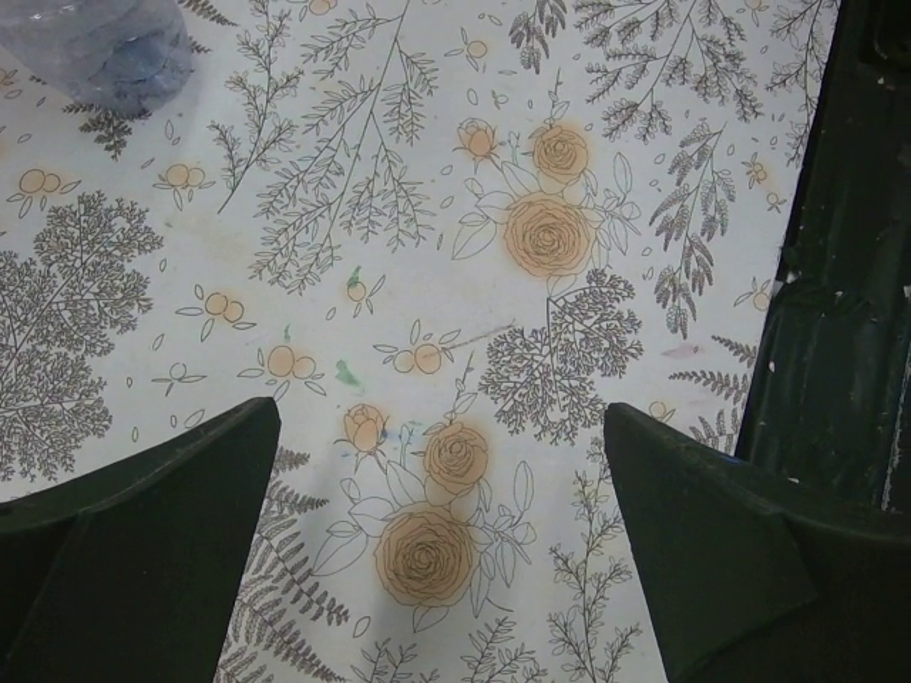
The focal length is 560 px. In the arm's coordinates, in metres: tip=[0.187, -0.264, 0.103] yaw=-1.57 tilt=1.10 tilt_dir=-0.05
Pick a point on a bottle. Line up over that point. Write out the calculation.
Bottle: pixel (118, 56)
Spot straight below the gripper: (421, 434)
Gap right in the image ≈ -0.123 m
Gap up in the image ≈ 0.143 m
Image right, in the arm's axes = (cos(yaw), sin(yaw)) = (cos(-1.57), sin(-1.57)) = (0.001, -1.000)
Image up, in the arm's axes = (-sin(yaw), cos(yaw)) = (1.000, 0.001)
Move = gap right × image right + gap up × image up = -0.123 × (0.001, -1.000) + 0.143 × (1.000, 0.001) = (0.143, 0.123) m
Goal = tip + move = (0.187, -0.264) + (0.143, 0.123) = (0.330, -0.141) m
Length of the move = √(0.143² + 0.123²) = 0.189 m
Lined up before moving (within 0.02 m)? 0.189 ≥ 0.02, so no
